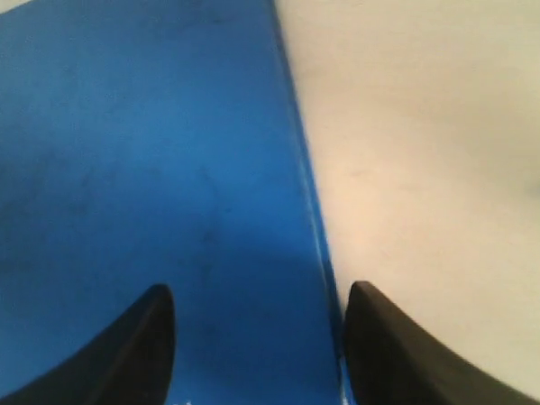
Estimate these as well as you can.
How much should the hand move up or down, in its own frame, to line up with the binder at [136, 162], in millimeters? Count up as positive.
30
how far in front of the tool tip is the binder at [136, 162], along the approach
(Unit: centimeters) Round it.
5
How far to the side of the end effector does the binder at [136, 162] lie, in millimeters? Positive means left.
42
